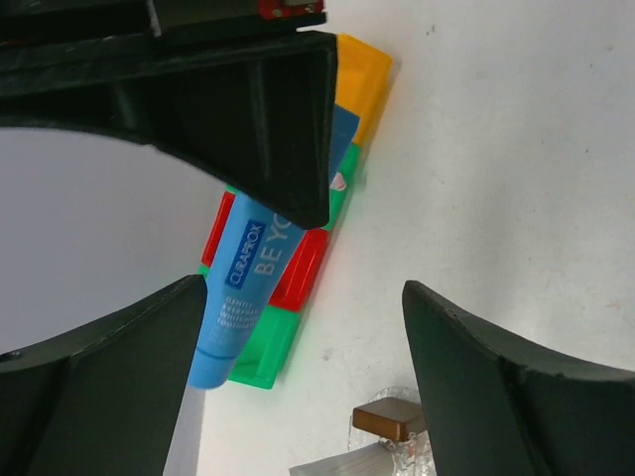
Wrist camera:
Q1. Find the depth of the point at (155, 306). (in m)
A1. 0.108

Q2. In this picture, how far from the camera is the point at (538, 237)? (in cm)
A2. 39.0

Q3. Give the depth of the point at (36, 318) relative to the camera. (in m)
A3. 0.524

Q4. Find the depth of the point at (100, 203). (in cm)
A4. 59.0

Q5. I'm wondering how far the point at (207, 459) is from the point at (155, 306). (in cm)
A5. 66.7

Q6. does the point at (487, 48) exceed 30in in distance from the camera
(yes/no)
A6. No

